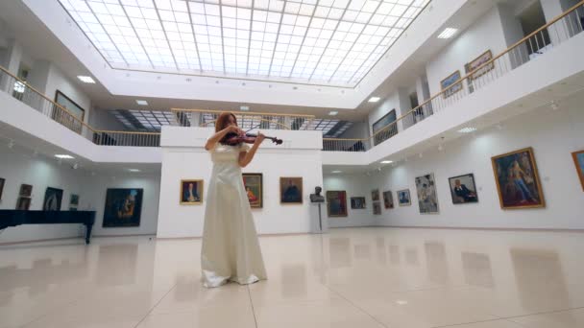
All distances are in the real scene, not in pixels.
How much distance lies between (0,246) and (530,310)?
1843cm

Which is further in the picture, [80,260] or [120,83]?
[120,83]

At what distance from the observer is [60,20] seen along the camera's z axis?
526 inches

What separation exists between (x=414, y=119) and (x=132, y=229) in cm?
2250

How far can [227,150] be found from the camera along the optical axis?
3.51 m

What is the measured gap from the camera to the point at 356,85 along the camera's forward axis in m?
23.1

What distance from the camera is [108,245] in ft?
36.2

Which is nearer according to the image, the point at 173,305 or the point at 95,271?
the point at 173,305

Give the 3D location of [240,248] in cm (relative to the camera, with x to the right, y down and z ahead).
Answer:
(-64, 106, 335)

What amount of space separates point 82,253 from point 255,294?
776cm

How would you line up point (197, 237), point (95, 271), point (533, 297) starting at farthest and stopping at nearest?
point (197, 237), point (95, 271), point (533, 297)

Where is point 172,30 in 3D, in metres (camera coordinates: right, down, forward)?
(-7.47, -8.37, 16.84)

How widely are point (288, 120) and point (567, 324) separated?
1682 cm

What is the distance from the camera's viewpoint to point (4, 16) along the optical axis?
11641 millimetres

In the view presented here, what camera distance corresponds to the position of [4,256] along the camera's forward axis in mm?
7582

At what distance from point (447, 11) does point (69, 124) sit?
2120 centimetres

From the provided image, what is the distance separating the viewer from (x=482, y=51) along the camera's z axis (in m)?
12.9

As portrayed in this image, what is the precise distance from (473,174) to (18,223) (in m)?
19.3

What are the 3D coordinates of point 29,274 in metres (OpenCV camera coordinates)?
(-4.28, 1.81, 4.39)

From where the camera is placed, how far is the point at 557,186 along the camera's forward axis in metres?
10.1

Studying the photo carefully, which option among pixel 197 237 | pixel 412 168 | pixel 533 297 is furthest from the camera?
pixel 412 168

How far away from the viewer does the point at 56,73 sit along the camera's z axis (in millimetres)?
15398

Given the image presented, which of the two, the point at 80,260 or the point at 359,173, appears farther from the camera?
the point at 359,173
